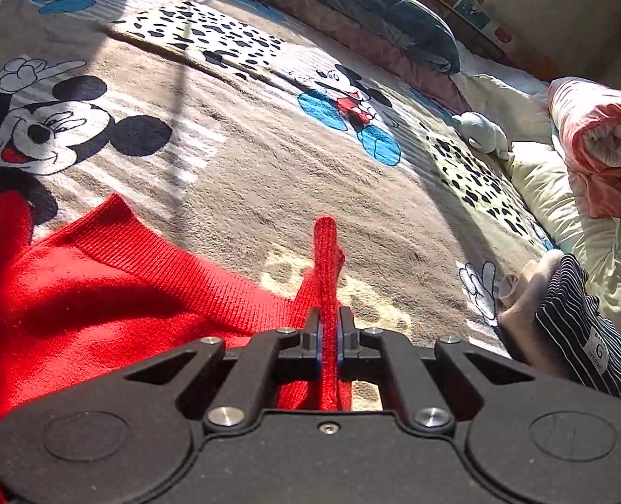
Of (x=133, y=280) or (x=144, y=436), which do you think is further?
(x=133, y=280)

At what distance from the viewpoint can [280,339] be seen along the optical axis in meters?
0.102

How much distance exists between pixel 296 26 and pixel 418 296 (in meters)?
0.778

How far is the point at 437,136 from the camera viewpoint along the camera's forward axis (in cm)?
70.6

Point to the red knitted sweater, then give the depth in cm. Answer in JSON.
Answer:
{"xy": [95, 298], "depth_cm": 16.5}

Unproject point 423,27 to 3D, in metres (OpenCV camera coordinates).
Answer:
(0.346, -0.700, 0.884)

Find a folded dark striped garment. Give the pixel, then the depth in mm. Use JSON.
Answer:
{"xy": [580, 330], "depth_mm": 301}

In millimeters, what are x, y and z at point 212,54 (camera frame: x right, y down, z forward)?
(-149, -288, 440)

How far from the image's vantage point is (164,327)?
187mm

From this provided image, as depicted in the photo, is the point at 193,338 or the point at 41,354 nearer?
the point at 41,354

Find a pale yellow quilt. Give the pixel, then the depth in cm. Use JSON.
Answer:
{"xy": [617, 270], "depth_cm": 49.3}

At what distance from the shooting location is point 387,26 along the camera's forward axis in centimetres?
87.6

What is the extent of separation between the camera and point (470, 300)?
14.17 inches

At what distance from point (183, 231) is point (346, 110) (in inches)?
14.92

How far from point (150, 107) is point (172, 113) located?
1.03 inches

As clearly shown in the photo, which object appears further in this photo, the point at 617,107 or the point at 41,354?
the point at 617,107

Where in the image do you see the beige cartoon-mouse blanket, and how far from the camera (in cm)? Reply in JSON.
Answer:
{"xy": [244, 158], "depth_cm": 32.1}

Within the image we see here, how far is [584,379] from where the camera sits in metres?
0.291

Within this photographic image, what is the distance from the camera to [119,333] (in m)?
0.166

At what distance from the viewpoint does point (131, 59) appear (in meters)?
0.344

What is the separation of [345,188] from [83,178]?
26.5 centimetres
